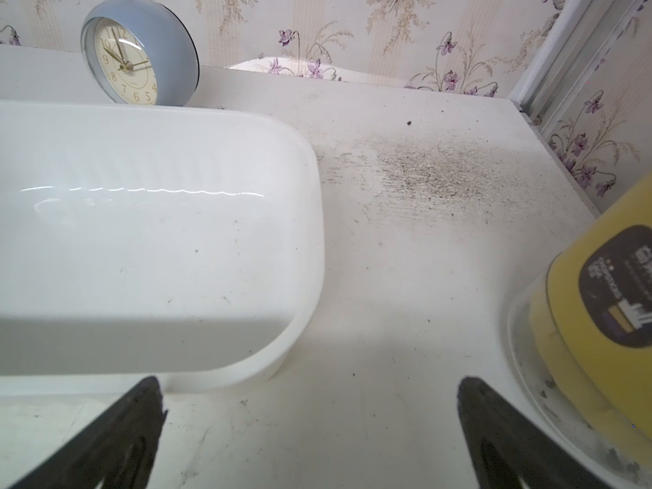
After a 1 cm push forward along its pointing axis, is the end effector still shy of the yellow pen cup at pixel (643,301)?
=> Yep.
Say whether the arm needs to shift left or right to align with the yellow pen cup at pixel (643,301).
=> Right.
